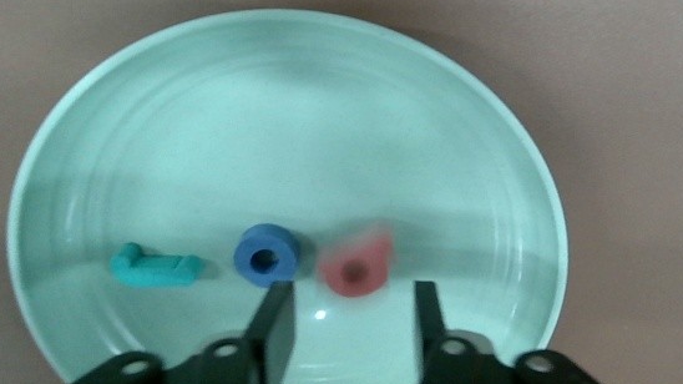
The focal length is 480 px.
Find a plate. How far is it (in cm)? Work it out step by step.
Location: (324, 126)
Endpoints: (10, 209), (562, 218)
Span in pixels = √((562 - 10)² + (218 - 209)²) = 552 px
True span ≈ 18.8 cm
Depth = focal length · true span / span in pixels = 480 · 18.8 / 552 = 16.3 cm
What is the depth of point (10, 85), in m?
0.177
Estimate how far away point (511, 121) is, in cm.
15.6
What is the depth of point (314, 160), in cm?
18.3
